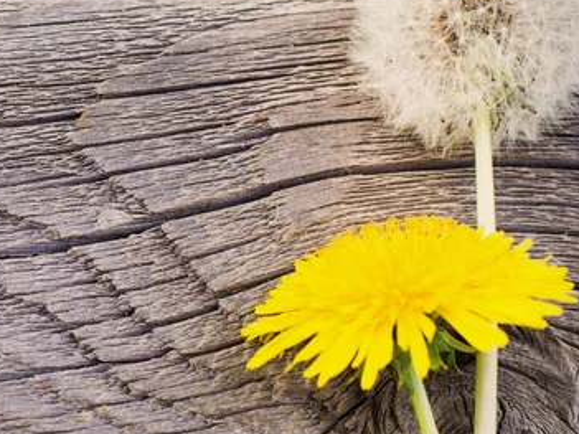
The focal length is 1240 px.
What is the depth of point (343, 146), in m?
0.227
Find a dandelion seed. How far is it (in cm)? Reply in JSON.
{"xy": [477, 27], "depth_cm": 21.5}
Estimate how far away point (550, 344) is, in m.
0.214
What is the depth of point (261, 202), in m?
0.221
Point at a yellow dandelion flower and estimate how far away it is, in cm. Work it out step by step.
Position in the image: (404, 299)
Edge pixels: (243, 332), (563, 269)
Apparent span = sqrt((563 - 243)^2 + (332 - 269)^2) = 326 px
Real span ≈ 4.8 cm
Depth = focal length * real span / apparent span = 1240 * 4.8 / 326 = 18.3 cm
